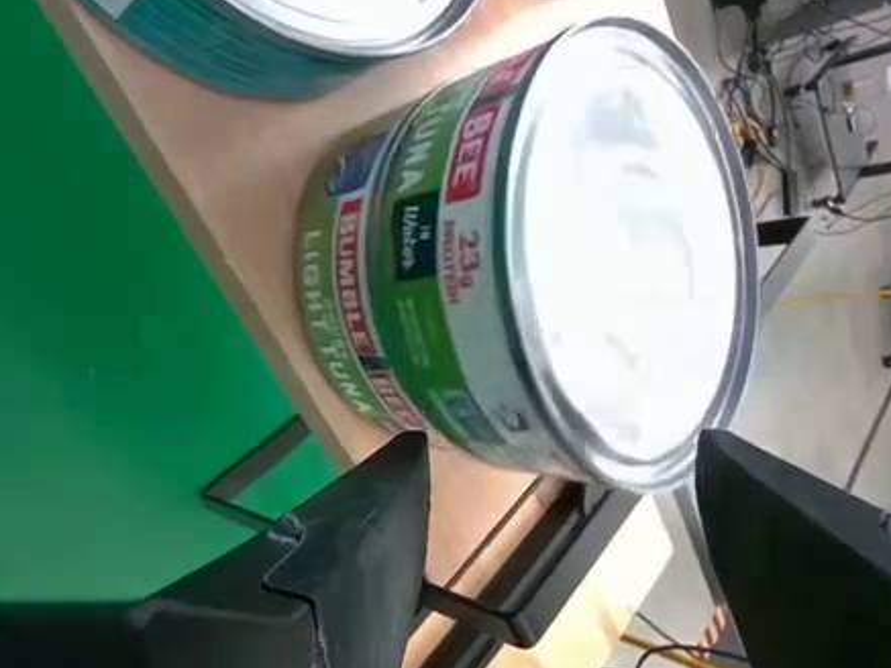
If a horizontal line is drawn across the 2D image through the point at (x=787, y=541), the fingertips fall above it.
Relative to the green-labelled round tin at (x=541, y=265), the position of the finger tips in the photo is lower.
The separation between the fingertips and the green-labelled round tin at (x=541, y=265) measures 3.3 cm.
